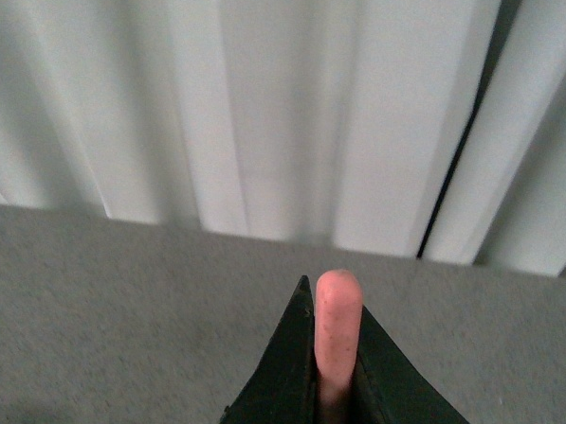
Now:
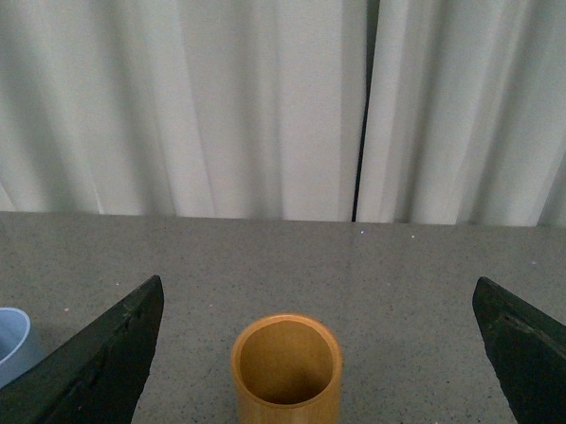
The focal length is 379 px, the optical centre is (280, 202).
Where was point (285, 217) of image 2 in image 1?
[335, 242]
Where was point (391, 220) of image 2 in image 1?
[470, 263]
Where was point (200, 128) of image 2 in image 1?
[236, 134]
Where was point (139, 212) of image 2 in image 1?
[154, 219]
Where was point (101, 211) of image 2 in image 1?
[109, 214]
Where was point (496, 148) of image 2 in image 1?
out of view
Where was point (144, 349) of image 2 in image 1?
on the gripper
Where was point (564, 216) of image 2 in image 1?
out of view
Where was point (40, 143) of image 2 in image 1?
[30, 128]
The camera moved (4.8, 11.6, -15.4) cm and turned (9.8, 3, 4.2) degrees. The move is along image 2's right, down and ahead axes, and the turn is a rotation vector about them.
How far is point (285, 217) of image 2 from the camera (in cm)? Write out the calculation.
In image 1: (335, 242)
Lens distortion: small
Without the rotation = (335, 242) rotated by (-9.8, -3, -4.2) degrees = (322, 305)
Parallax in y = 305 − 217 = 88 px
Pixels from centre = 305 − 202 = 103 px
Depth = (focal length × move down − pixels from centre × move ahead) ÷ parallax = (379 × 11.6 − 103 × (-15.4)) ÷ 88 = (4396.4 − (-1586.2)) ÷ 88 = 5982.6 ÷ 88 = 68.0 cm
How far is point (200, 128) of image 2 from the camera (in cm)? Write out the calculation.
In image 1: (236, 134)
Lens distortion: small
Without the rotation = (236, 134) rotated by (-9.8, -3, -4.2) degrees = (214, 203)
Parallax in y = 203 − 128 = 75 px
Pixels from centre = 203 − 202 = 1 px
Depth = (focal length × move down − pixels from centre × move ahead) ÷ parallax = (379 × 11.6 − 1 × (-15.4)) ÷ 75 = (4396.4 − (-15.4)) ÷ 75 = 4411.8 ÷ 75 = 58.8 cm
